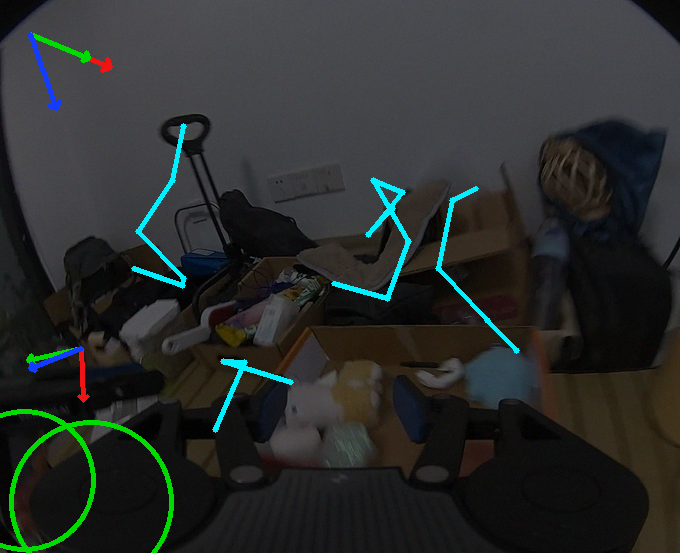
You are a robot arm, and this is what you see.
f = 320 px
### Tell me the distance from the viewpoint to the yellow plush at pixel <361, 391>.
Approx. 14.2 inches

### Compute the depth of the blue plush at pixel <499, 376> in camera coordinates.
Approx. 13.5 inches

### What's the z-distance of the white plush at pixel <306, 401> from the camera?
Approx. 14.2 inches

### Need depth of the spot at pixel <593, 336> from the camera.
Approx. 12.7 inches

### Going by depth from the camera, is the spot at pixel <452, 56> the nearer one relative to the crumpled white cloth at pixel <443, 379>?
No

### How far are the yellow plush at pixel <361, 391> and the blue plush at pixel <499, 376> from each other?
Approx. 6.7 inches

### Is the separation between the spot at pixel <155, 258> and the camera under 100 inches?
Yes

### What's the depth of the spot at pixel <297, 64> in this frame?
Approx. 28.4 inches

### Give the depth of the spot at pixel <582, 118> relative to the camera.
Approx. 21.3 inches

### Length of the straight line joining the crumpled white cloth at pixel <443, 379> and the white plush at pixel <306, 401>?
Approx. 7.0 inches

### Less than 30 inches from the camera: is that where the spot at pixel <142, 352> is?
Yes

